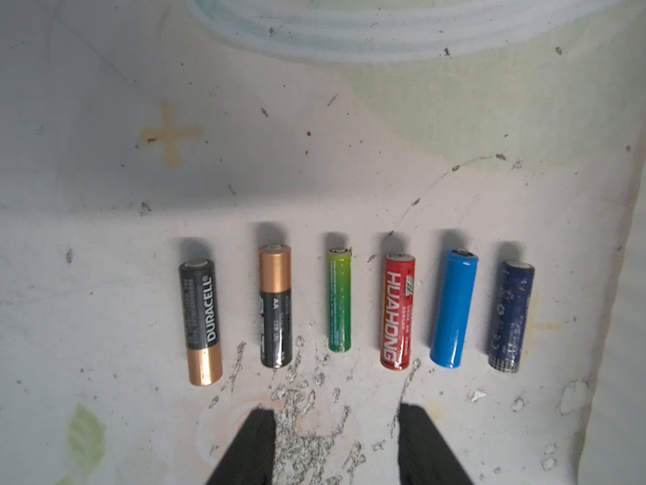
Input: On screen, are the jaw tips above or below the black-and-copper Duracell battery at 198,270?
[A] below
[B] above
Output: [A]
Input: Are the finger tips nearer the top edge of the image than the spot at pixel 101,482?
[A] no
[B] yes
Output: [B]
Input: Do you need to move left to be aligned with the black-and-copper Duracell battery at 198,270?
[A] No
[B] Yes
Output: [B]
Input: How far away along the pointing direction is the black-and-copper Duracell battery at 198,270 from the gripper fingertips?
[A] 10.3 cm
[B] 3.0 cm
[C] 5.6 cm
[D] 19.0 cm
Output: [C]
